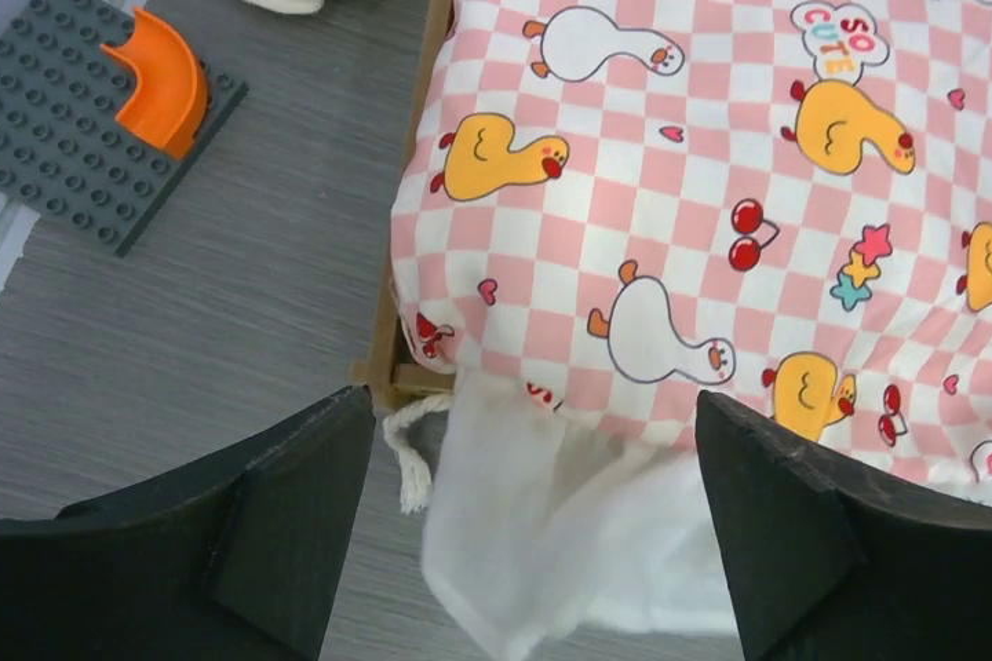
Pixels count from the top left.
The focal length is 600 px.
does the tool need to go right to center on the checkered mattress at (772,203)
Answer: Yes.
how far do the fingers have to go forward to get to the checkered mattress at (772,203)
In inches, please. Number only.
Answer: 3.7
